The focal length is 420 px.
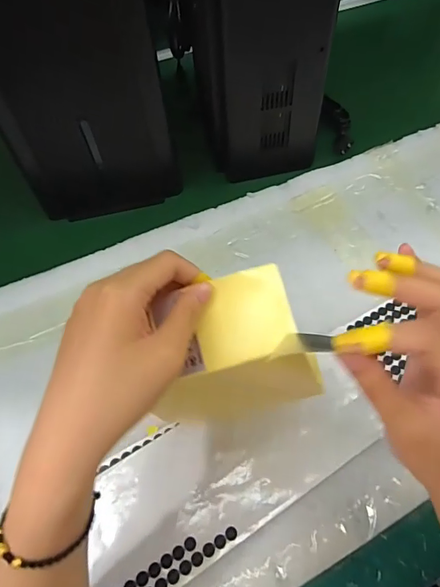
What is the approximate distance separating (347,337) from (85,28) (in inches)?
15.14

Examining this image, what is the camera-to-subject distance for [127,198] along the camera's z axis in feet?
1.893

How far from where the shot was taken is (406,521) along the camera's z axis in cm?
38.5

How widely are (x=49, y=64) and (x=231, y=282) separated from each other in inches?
12.50

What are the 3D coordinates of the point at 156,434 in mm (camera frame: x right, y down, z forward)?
(-60, 131, 419)

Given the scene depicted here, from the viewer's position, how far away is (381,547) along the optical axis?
0.378 meters

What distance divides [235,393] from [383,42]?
1.541 m

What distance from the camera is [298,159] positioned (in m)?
0.579

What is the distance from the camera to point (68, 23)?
0.383 metres

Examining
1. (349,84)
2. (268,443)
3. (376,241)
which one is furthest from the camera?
(349,84)

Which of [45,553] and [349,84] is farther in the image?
[349,84]

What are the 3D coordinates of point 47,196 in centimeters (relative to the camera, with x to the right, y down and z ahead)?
(-23.1, -13.2, 55.5)

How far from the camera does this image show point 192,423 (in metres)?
0.419

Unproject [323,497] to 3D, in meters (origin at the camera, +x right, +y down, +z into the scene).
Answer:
(0.092, 0.176, 0.391)

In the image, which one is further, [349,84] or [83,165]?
[349,84]

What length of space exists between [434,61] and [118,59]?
1833mm

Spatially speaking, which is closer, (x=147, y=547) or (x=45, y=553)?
(x=45, y=553)

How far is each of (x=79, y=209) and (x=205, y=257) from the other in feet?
0.662

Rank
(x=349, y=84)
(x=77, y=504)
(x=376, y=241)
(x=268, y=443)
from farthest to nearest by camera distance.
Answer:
(x=349, y=84) > (x=376, y=241) > (x=268, y=443) > (x=77, y=504)

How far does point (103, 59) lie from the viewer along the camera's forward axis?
0.414m

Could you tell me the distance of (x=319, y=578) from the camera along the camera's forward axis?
36.9cm

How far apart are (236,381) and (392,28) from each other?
5.031 ft

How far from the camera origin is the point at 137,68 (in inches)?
17.04
